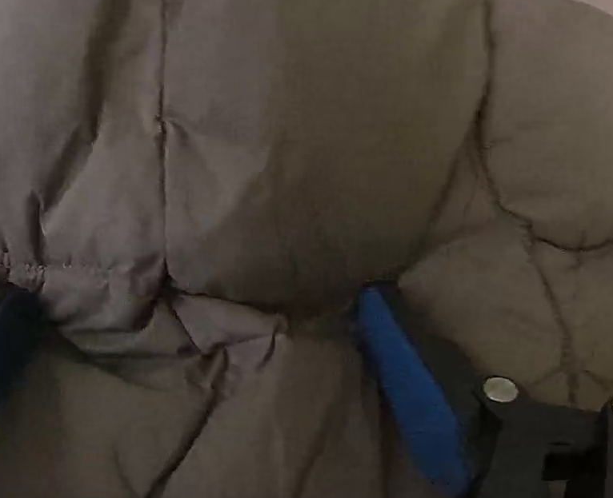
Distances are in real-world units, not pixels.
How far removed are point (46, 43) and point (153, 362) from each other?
7.3cm

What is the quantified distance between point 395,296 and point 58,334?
0.257ft

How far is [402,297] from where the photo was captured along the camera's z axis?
0.113 m

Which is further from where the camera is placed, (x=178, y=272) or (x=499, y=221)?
(x=499, y=221)

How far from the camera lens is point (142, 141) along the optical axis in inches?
3.52

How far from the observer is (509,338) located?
11.0cm

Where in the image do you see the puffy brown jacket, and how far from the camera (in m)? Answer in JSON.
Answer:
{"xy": [275, 117], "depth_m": 0.091}

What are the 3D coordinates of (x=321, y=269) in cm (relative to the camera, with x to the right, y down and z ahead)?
(0.3, 0.5, 10.9)

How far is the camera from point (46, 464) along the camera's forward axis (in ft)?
0.283

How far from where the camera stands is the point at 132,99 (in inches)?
3.50

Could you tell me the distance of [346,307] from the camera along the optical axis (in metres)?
0.122

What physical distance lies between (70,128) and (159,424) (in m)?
0.065

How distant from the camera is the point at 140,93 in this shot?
3.50 inches

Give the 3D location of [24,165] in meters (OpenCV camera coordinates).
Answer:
(-0.057, -0.016, 0.088)

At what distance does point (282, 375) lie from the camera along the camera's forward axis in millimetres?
105

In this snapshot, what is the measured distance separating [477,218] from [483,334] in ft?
0.096
